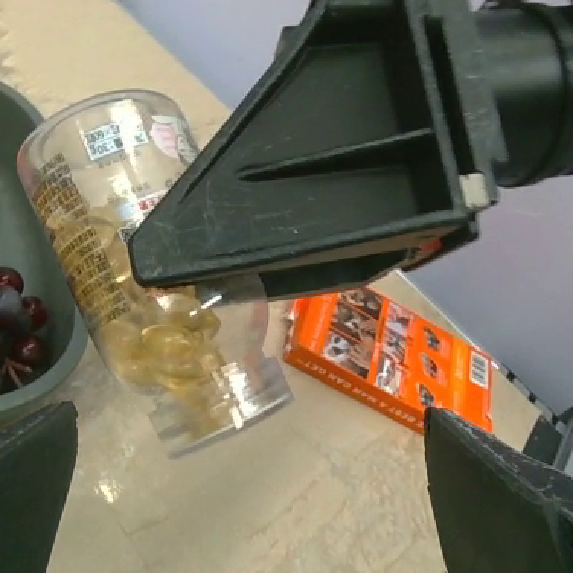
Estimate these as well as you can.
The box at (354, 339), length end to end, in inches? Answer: 7.2 inches
